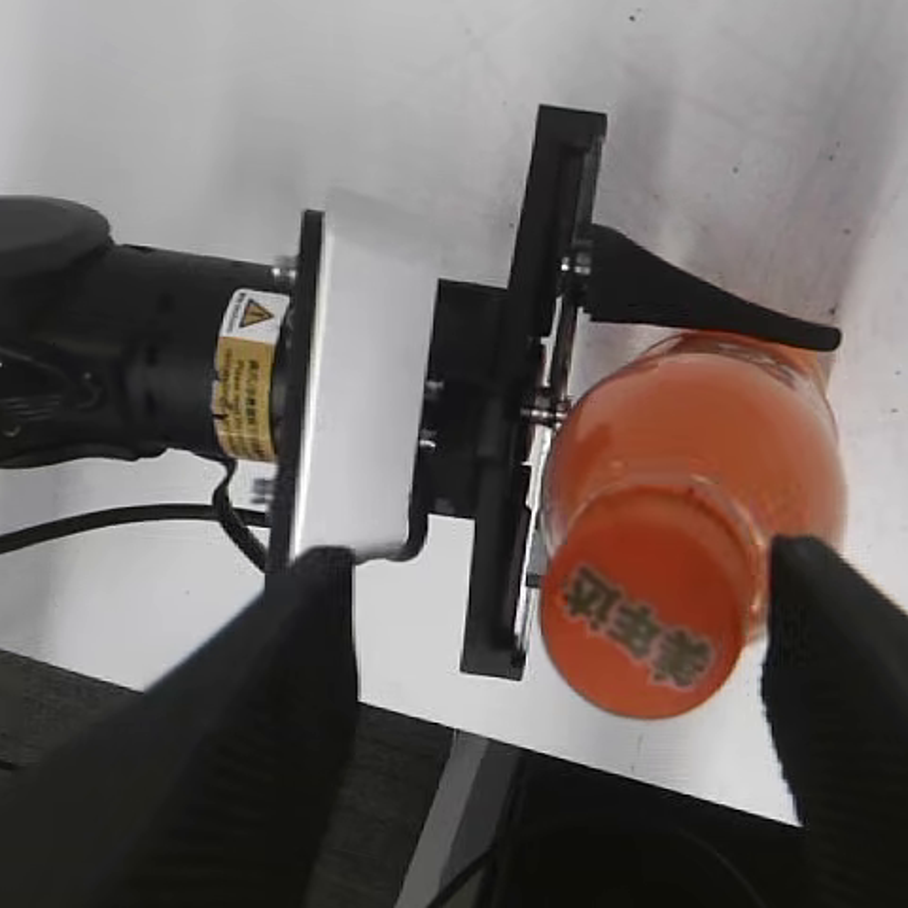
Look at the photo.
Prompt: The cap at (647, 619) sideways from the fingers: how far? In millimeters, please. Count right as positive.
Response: 11

